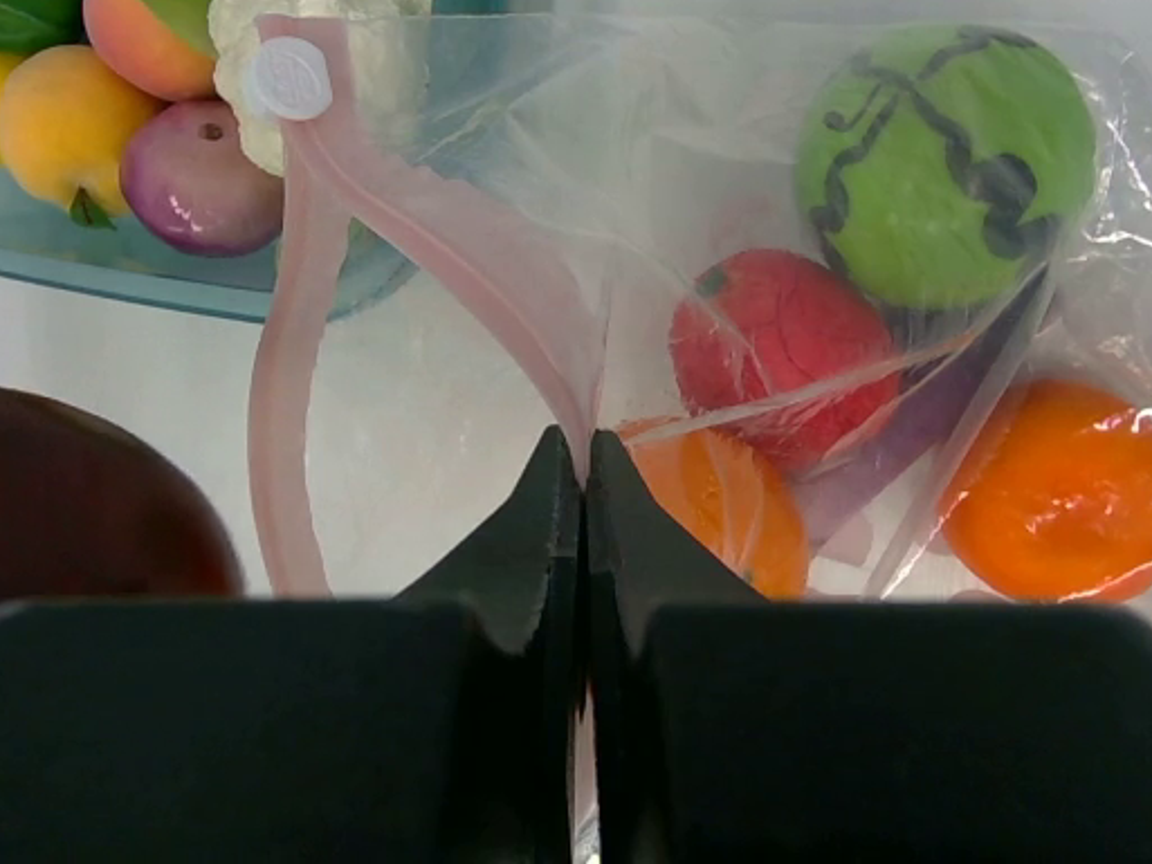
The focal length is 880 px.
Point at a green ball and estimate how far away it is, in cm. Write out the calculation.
Location: (948, 169)
Edge pixels: (841, 264), (1050, 54)
Size in the image = sqrt((1050 - 841)**2 + (264 - 54)**2) = 296 px
True size ~ 8.8 cm
Depth = focal length * true size / size in the image = 880 * 8.8 / 296 = 26.2 cm
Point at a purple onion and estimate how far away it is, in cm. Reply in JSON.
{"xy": [198, 173], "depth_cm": 37.5}
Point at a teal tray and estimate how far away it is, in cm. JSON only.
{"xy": [461, 1], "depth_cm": 31.1}
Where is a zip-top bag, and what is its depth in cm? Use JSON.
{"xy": [607, 124], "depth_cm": 36.9}
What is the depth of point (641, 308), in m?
0.37
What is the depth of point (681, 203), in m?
0.36
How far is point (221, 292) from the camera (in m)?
0.36
